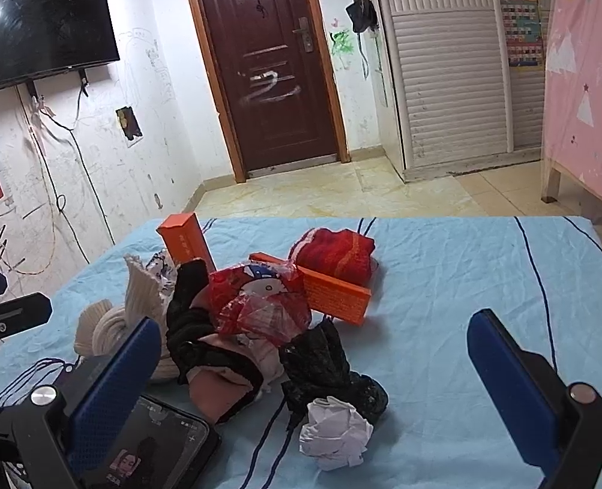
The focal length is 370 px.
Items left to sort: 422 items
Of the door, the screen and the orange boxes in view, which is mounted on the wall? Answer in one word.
Screen

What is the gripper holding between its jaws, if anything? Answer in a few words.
Nothing, it is empty

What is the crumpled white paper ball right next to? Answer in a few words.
A black plastic bag

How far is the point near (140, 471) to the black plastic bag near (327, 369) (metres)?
0.12 m

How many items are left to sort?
There are 422 items left to sort.

